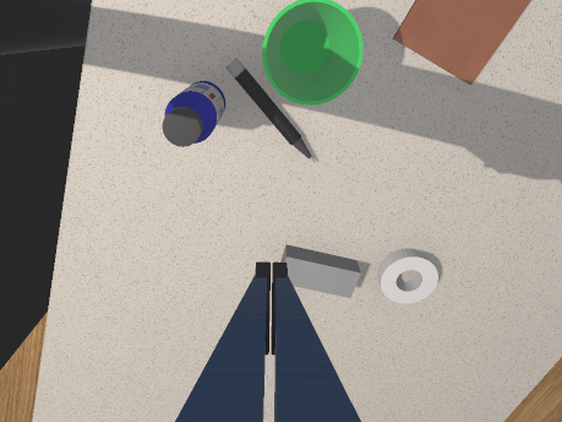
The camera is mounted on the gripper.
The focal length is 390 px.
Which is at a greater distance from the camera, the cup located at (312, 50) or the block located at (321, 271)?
the block
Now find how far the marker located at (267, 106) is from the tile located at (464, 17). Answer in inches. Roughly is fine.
8 inches
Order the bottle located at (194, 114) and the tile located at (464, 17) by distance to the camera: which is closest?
the bottle
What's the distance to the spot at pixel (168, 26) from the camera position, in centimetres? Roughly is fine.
38 centimetres
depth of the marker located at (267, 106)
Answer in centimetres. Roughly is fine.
40 centimetres
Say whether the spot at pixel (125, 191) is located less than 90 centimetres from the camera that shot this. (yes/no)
yes
